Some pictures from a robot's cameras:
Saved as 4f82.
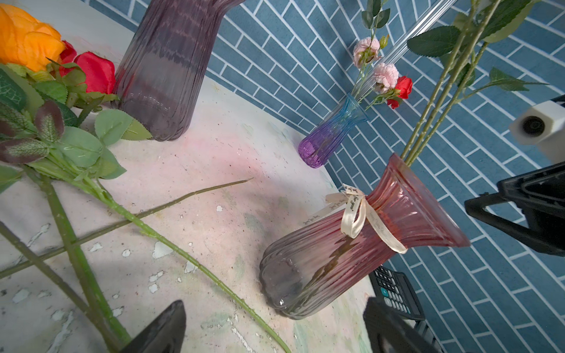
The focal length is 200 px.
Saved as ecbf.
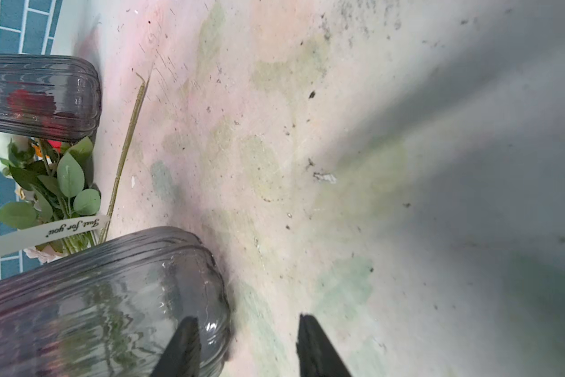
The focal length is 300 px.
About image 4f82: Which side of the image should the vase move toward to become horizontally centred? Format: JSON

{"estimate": "right"}

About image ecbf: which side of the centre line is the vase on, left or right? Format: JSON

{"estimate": "left"}

